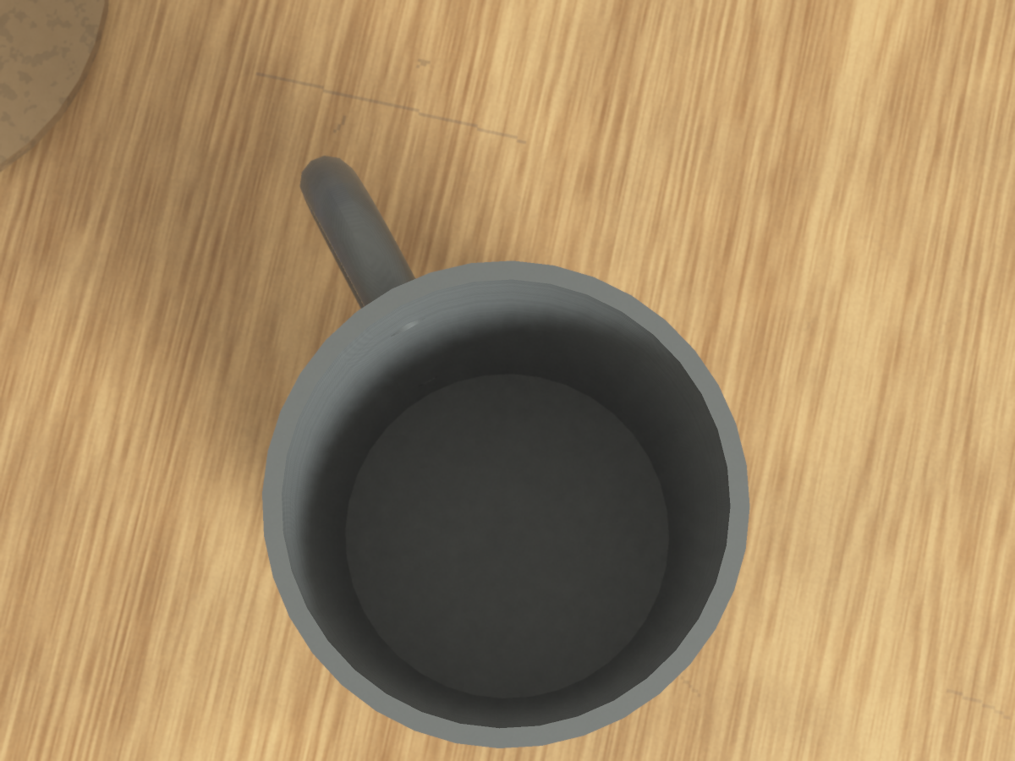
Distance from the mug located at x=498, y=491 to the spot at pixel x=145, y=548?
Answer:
~8 cm
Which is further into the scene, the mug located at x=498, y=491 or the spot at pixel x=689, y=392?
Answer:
That would be the mug located at x=498, y=491.
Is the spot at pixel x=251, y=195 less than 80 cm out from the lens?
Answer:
Yes
